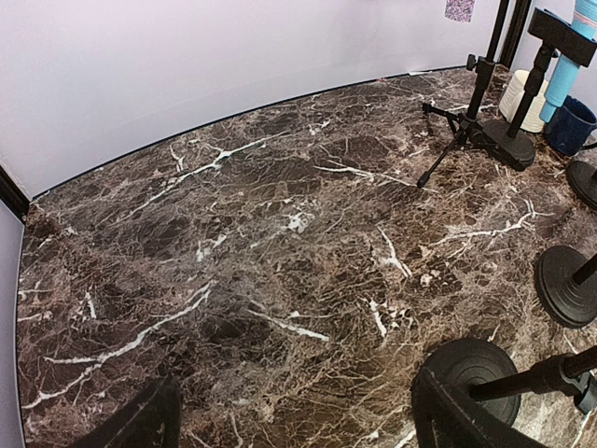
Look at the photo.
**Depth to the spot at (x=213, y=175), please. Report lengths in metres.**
0.428 metres

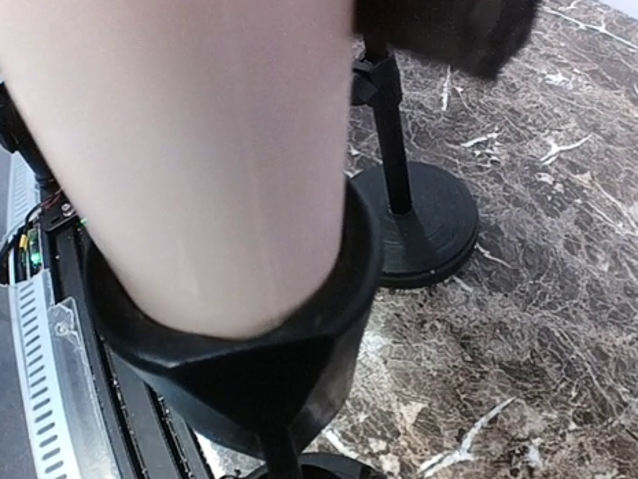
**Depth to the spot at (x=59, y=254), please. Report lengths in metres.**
0.402 metres

